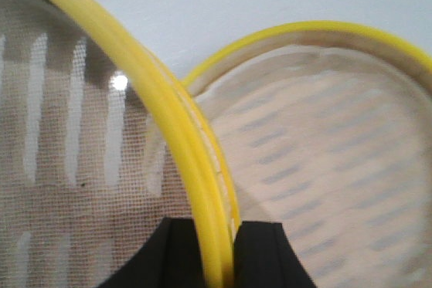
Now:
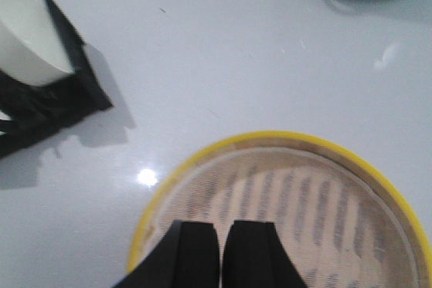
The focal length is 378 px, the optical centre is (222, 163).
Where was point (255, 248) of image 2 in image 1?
on the gripper
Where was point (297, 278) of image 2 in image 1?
on the gripper
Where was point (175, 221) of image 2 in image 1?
on the gripper
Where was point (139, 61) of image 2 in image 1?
out of view
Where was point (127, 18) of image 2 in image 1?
out of view
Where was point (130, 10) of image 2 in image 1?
out of view
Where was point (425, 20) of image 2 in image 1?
out of view
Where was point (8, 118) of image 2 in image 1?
out of view
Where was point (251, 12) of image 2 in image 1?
out of view
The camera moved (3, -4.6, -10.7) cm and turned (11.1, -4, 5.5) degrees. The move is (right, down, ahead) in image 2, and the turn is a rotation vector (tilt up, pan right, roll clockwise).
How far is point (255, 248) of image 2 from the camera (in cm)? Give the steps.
In image 1: it moves with the camera, so can't triangulate
Depth by eye ≈ 10.2 cm
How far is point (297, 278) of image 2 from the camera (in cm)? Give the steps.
In image 1: it moves with the camera, so can't triangulate
Depth by eye ≈ 8.9 cm
